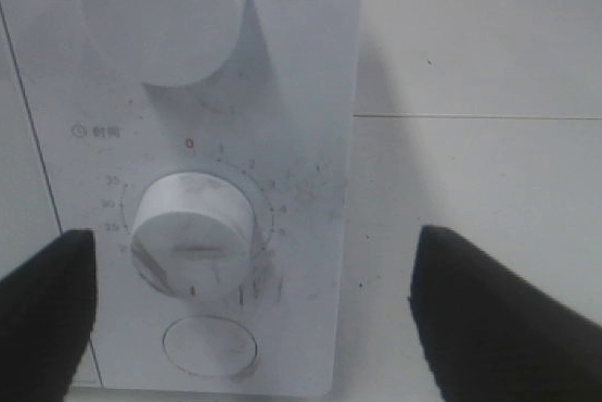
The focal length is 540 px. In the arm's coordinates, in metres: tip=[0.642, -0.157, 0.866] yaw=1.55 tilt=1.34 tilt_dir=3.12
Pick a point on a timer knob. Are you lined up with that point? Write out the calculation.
Timer knob: pixel (192, 236)
Spot straight below the gripper: below the image
Offset right in the image ~ -0.018 m
Offset up in the image ~ 0.029 m
Image right, in the arm's axes = (cos(yaw), sin(yaw)) = (cos(1.55), sin(1.55)) = (0.021, 1.000)
Image up, in the arm's axes = (-sin(yaw), cos(yaw)) = (-1.000, 0.021)
Move = offset right * image right + offset up * image up = -0.018 * (0.021, 1.000) + 0.029 * (-1.000, 0.021) = (-0.029, -0.017) m
New position = tip + move = (0.642, -0.157) + (-0.029, -0.017) = (0.613, -0.174) m
Distance to move = sqrt((-0.029)**2 + (-0.017)**2) = 0.034 m
Lined up (within 0.02 m)? 0.034 >= 0.02, so no
